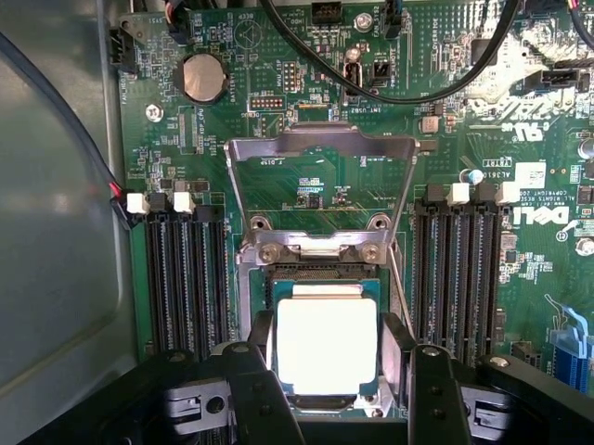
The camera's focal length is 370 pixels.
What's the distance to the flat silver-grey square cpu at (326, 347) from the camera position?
13.2cm
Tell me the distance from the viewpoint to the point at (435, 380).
8.6cm
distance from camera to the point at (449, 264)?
16.6cm
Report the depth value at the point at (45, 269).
12.6cm
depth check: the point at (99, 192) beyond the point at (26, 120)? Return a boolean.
True
